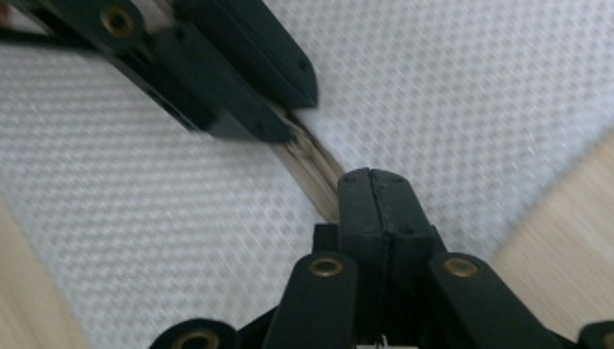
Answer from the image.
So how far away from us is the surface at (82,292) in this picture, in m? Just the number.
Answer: 0.123
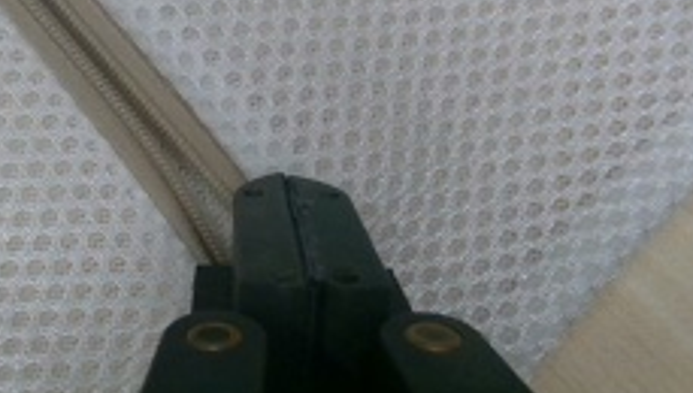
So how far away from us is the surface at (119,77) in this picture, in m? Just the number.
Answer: 0.121
